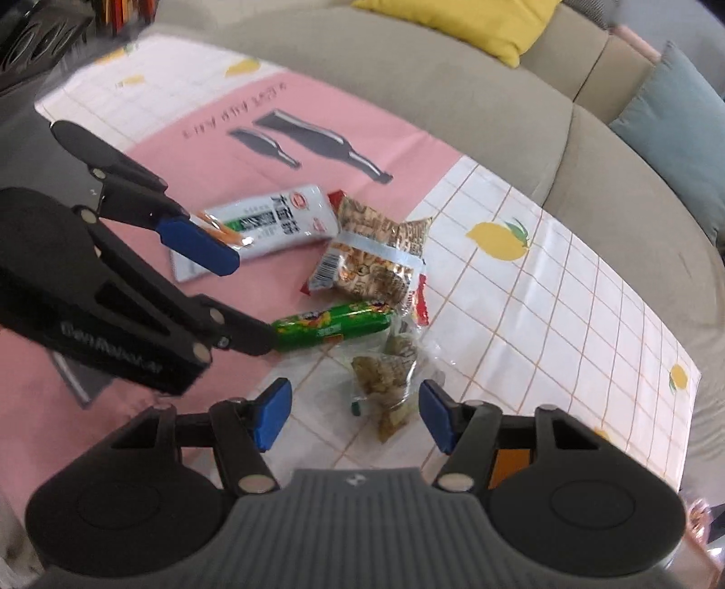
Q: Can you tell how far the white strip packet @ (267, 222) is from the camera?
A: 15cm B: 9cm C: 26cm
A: C
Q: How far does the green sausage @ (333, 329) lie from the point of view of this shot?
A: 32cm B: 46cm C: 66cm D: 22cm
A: D
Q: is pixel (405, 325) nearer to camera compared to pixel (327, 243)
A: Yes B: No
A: A
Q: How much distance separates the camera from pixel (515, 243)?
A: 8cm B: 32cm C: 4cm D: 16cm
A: B
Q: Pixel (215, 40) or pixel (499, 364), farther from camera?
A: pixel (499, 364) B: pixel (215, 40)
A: B
